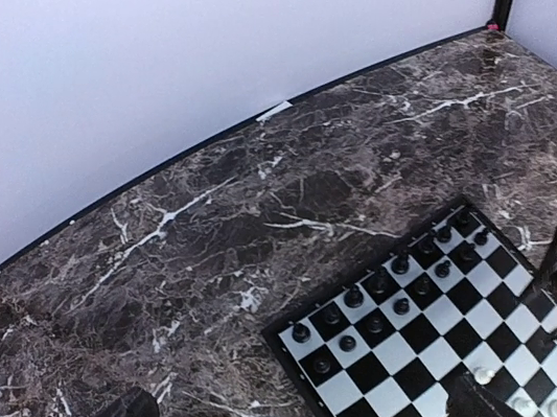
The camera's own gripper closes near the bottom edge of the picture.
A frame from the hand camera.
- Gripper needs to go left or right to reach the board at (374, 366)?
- Right.
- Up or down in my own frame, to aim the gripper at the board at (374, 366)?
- Down.
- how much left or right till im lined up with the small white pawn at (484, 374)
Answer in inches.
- Right by 7.0 in.
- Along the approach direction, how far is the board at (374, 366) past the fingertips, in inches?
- 6.5 in.
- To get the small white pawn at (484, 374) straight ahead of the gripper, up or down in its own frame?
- Down.
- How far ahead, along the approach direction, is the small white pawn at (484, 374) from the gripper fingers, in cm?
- 14.0 cm.
